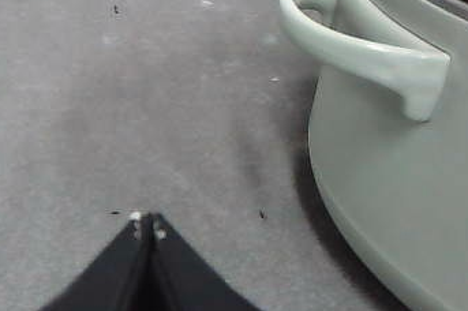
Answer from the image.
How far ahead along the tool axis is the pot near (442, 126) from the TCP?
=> 7.0cm
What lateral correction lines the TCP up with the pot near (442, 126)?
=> right by 9.5cm
